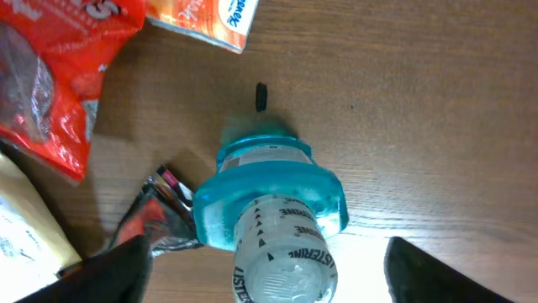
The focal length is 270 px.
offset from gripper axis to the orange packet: Left: 0.040 m; up: 0.075 m
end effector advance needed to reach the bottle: 0.030 m
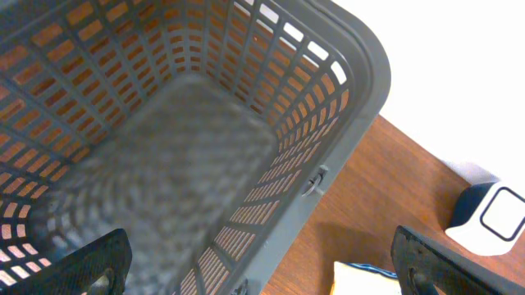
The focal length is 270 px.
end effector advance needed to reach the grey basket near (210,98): 0.406 m
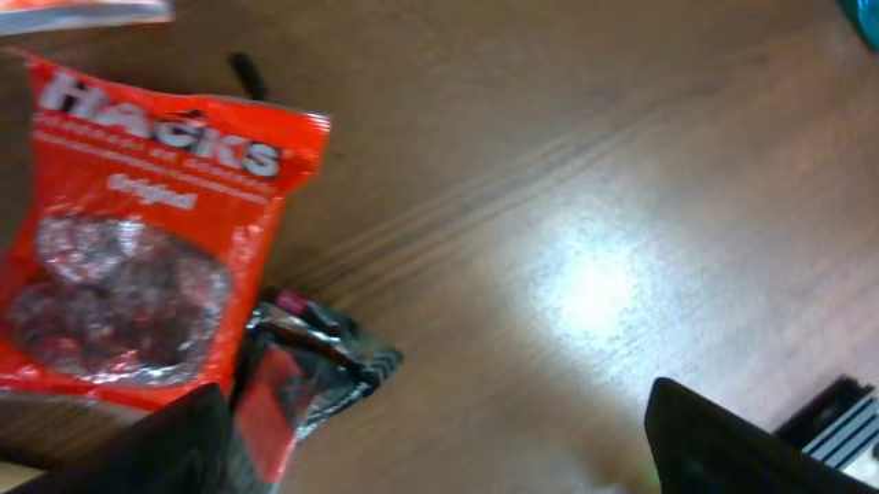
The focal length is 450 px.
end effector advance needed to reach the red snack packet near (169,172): 0.109 m
